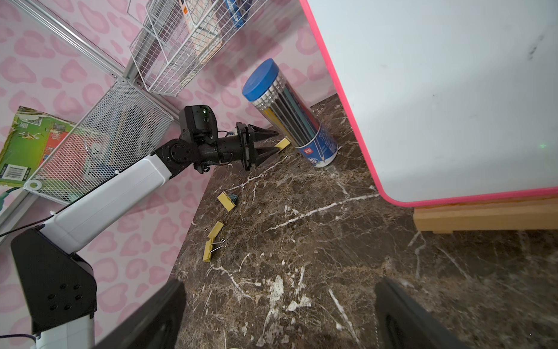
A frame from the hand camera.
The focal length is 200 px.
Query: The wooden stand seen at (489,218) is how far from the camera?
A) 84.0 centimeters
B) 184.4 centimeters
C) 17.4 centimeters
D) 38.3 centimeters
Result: C
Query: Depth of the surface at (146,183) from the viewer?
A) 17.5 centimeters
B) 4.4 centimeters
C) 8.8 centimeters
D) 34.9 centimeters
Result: D
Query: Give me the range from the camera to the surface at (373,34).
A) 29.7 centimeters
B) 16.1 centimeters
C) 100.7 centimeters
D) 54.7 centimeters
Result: B
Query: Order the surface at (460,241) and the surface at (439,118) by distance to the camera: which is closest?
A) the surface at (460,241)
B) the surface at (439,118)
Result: B
